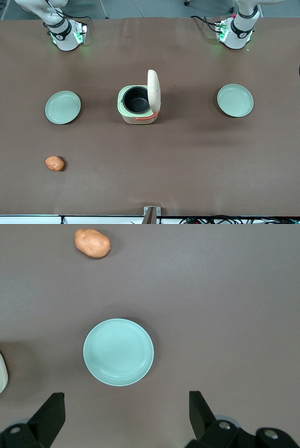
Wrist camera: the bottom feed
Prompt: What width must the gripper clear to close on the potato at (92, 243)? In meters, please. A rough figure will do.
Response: Just about 0.09 meters.

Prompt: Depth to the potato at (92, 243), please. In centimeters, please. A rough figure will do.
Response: Estimated at 53 centimeters.

